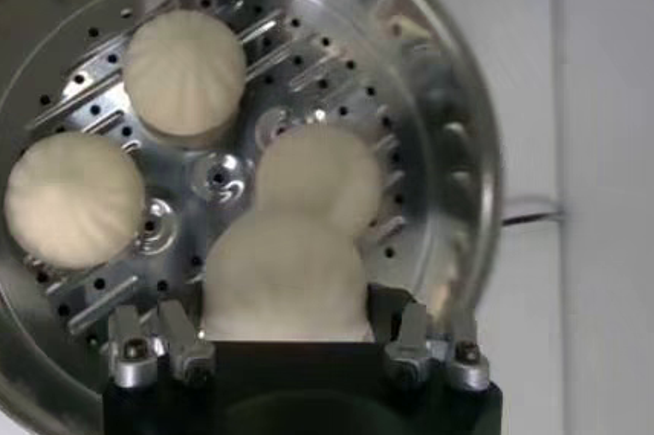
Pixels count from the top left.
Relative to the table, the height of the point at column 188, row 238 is 5.8 inches.
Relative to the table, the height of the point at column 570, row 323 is 0.0 inches.
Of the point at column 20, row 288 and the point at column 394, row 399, the point at column 394, row 399 is higher.
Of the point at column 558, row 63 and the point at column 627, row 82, the point at column 558, row 63 is lower.
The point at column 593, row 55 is 1.5 inches above the table.
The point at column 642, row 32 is 3.8 inches above the table.
